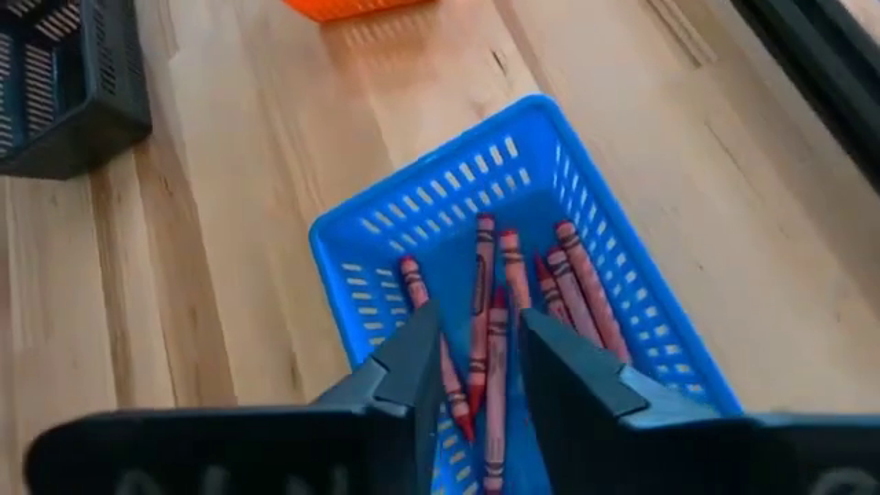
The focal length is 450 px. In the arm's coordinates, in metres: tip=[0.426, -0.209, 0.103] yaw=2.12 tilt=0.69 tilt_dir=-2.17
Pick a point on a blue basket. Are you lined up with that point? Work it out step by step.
Blue basket: at (411, 206)
Spot straight below the gripper: (545, 344)
Gap right in the image ≈ -0.050 m
Gap up in the image ≈ 0.059 m
Image right, in the arm's axes = (cos(yaw), sin(yaw)) = (cos(2.12), sin(2.12)) = (-0.522, 0.853)
Image up, in the arm's axes = (-sin(yaw), cos(yaw)) = (-0.853, -0.522)
Move = gap right × image right + gap up × image up = -0.050 × (-0.522, 0.853) + 0.059 × (-0.853, -0.522) = (-0.024, -0.073) m
Goal = tip + move = (0.426, -0.209) + (-0.024, -0.073) = (0.402, -0.282) m
Length of the move = √((-0.024)² + (-0.073)²) = 0.077 m
Lined up (within 0.02 m)? 0.077 ≥ 0.02, so no
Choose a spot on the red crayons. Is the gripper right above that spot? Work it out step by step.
Red crayons: at (498, 330)
Spot straight below the gripper: (545, 344)
Gap right in the image ≈ -0.020 m
Gap up in the image ≈ 0.006 m
Image right, in the arm's axes = (cos(yaw), sin(yaw)) = (cos(2.12), sin(2.12)) = (-0.522, 0.853)
Image up, in the arm's axes = (-sin(yaw), cos(yaw)) = (-0.853, -0.522)
Move = gap right × image right + gap up × image up = -0.020 × (-0.522, 0.853) + 0.006 × (-0.853, -0.522) = (0.005, -0.020) m
Goal = tip + move = (0.426, -0.209) + (0.005, -0.020) = (0.431, -0.229) m
Length of the move = √(0.005² + (-0.020)²) = 0.021 m
Lined up (within 0.02 m)? 0.021 ≥ 0.02, so no
